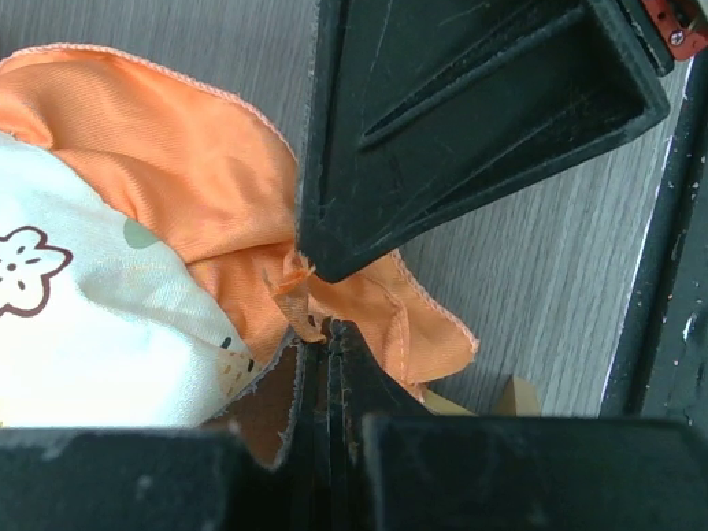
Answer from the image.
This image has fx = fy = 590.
In this image, the depth of the thin orange satin ruffle at (x=210, y=188) is roughly 16.2 centimetres.
In this image, the depth of the spot at (x=34, y=413) is roughly 11.1 centimetres.
In this image, the depth of the spot at (x=225, y=144) is roughly 16.9 centimetres.
In this image, the depth of the spot at (x=13, y=112) is roughly 15.6 centimetres.
In this image, the depth of the spot at (x=612, y=309) is roughly 23.6 centimetres.
